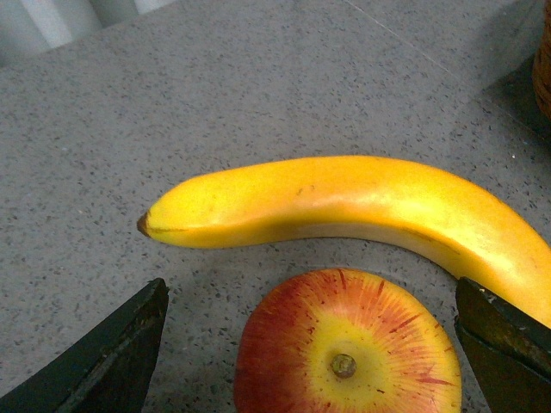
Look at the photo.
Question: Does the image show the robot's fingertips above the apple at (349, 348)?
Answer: yes

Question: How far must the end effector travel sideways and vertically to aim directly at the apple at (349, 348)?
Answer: 0.5 inches right; 0.5 inches down

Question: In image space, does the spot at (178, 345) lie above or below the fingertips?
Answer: below

